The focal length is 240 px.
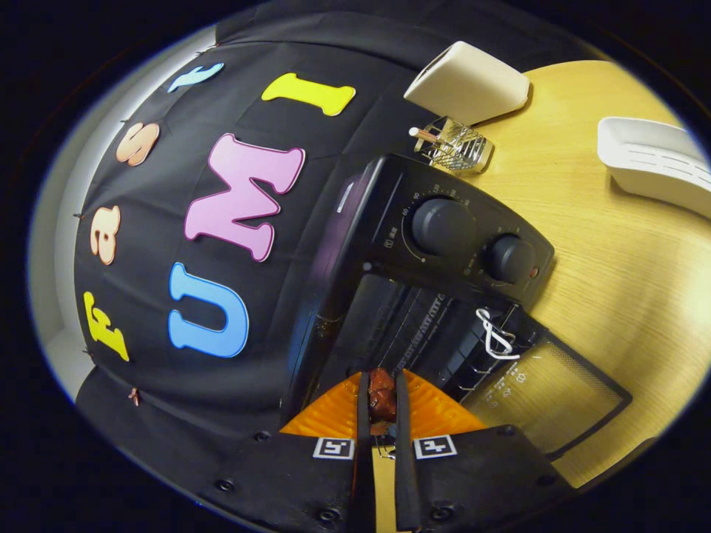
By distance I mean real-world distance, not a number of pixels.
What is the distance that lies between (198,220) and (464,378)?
803 millimetres

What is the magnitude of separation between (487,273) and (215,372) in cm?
95.1

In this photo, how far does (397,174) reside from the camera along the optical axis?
12.8cm

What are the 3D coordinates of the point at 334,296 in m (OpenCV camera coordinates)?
(-0.013, 0.020, 0.144)

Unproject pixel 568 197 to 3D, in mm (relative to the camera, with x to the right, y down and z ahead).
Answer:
(220, -89, 171)

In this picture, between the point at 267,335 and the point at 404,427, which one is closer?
the point at 404,427

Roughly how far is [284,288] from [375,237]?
630 millimetres

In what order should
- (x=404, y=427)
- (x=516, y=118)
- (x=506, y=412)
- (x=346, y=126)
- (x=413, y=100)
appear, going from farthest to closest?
(x=346, y=126), (x=413, y=100), (x=516, y=118), (x=506, y=412), (x=404, y=427)

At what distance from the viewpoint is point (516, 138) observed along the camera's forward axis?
26.1 centimetres

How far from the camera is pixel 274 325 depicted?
732 millimetres

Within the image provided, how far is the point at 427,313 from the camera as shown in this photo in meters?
0.28

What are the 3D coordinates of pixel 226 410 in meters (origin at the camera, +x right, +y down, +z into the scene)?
(-0.564, 0.670, 0.729)

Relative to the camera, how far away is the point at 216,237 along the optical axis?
25.93 inches

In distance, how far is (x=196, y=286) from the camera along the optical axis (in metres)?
0.68

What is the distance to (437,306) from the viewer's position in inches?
10.65

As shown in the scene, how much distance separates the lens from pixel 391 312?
0.34 metres

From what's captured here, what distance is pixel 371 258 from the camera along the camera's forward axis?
140 mm

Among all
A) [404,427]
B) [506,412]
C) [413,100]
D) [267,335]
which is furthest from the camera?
[267,335]

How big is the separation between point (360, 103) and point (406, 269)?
2.508 feet

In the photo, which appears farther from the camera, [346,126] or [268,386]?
[268,386]

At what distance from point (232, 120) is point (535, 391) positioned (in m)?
0.99

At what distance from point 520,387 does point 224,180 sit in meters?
0.85

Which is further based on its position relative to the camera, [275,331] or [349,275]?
[275,331]
